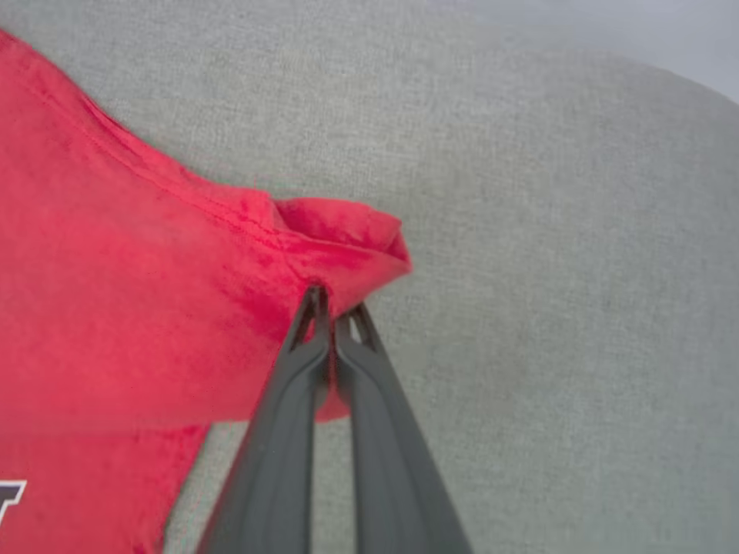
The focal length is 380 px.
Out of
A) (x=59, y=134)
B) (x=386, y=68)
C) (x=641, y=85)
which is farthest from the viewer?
(x=641, y=85)

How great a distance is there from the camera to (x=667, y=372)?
23.0cm

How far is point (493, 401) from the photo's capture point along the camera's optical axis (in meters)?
0.199

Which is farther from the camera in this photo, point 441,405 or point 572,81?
point 572,81

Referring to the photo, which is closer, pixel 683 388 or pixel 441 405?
pixel 441 405

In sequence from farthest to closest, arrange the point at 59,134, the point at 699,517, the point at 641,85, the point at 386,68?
the point at 641,85 → the point at 699,517 → the point at 386,68 → the point at 59,134

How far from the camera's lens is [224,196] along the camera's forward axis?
16.8 cm

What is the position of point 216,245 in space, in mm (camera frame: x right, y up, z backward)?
(-71, 15, -168)

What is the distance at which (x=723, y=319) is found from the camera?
247 mm

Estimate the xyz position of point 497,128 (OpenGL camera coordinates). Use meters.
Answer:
(0.071, 0.084, -0.219)

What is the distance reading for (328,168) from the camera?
0.189m

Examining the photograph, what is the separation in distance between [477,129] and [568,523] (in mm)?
218

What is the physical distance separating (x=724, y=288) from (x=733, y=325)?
2.4cm

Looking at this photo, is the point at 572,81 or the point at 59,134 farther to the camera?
the point at 572,81

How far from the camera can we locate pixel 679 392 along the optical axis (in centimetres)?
23.1

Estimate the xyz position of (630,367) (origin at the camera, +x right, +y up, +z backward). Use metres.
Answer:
(0.144, -0.050, -0.223)

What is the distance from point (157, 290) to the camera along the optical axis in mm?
162

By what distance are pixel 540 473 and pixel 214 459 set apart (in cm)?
16.6

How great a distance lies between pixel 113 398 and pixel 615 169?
29.6cm

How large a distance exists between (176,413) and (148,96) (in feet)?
0.509

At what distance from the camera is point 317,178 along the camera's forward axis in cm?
18.7

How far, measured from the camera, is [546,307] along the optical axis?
21.1cm

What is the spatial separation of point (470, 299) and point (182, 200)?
5.96 inches
